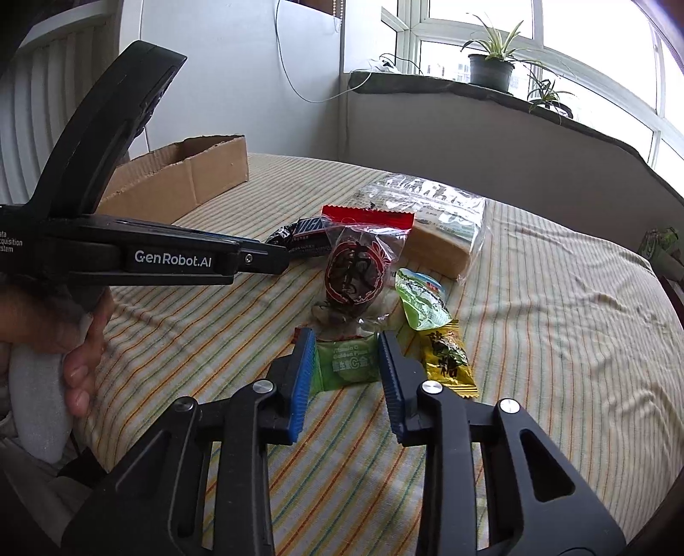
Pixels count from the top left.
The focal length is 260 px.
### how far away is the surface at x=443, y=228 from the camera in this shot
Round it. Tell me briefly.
The surface at x=443, y=228 is at a depth of 0.17 metres.

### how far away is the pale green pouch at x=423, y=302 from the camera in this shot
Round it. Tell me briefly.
The pale green pouch at x=423, y=302 is at a depth of 0.13 metres.

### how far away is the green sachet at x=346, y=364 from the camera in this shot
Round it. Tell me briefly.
The green sachet at x=346, y=364 is at a depth of 0.11 metres.

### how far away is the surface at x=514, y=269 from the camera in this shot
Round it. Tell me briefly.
The surface at x=514, y=269 is at a depth of 0.19 metres.

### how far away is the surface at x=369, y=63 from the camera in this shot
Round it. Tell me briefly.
The surface at x=369, y=63 is at a depth of 0.75 metres.

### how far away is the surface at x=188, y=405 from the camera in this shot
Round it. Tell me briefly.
The surface at x=188, y=405 is at a depth of 0.06 metres.

